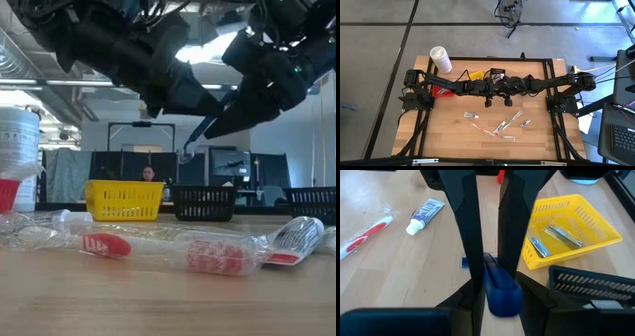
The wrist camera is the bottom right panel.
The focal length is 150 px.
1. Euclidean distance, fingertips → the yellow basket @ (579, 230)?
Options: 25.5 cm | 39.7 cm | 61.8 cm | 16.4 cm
25.5 cm
